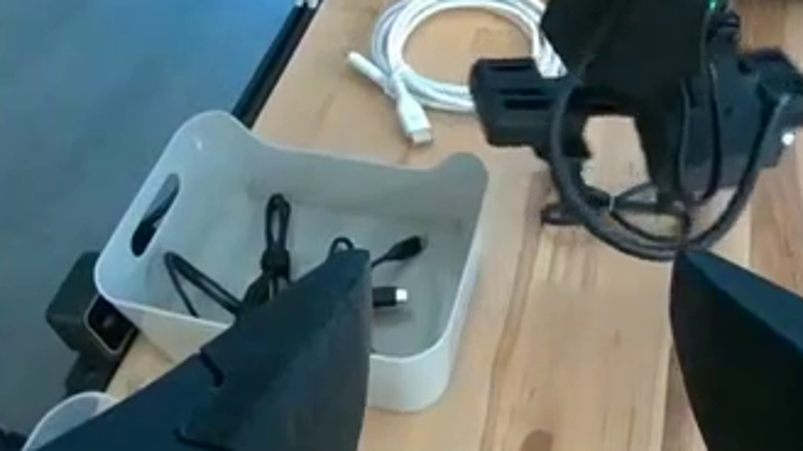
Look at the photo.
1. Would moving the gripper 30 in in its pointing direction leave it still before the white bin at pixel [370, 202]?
Nope.
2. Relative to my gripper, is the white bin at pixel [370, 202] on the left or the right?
Left.
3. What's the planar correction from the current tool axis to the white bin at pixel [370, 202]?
Left by 2.7 in, down by 6.4 in.
